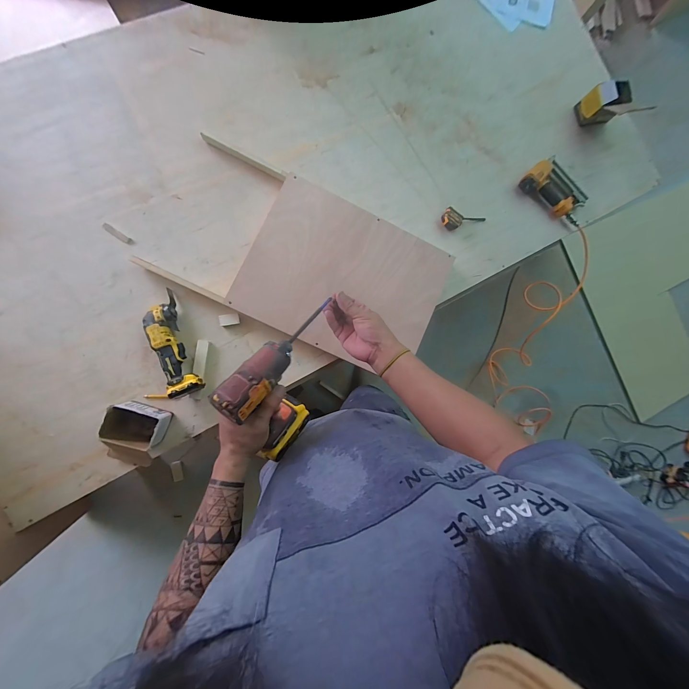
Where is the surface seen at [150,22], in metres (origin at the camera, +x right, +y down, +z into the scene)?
(-0.593, -0.984, 0.887)

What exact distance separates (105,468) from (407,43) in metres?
1.641

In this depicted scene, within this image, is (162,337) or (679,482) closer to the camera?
(162,337)

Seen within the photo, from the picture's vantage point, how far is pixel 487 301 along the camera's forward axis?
1.560 meters

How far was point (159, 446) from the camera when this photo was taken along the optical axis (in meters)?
0.815

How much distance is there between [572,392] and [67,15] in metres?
3.025

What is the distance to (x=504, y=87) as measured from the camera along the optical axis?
1.027 meters

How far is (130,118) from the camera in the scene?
0.855m

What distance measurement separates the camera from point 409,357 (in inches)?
18.35

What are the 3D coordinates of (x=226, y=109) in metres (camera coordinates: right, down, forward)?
(-0.366, -0.728, 0.899)

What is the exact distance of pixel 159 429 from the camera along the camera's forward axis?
0.791 m

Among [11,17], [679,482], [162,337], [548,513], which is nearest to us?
[548,513]

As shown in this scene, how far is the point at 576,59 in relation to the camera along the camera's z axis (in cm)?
105.1

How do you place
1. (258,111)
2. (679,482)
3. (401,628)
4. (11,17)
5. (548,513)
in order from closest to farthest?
(401,628) < (548,513) < (258,111) < (11,17) < (679,482)

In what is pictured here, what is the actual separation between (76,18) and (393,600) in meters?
2.303

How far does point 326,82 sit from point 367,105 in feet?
0.493

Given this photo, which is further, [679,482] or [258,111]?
[679,482]

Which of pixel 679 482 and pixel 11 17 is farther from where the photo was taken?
pixel 679 482

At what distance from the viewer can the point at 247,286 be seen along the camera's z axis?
2.772 ft

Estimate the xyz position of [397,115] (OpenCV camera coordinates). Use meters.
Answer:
(0.183, -0.787, 0.995)

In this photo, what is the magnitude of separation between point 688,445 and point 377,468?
251.4cm

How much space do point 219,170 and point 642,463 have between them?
96.73 inches

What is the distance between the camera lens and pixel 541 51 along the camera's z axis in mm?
1046
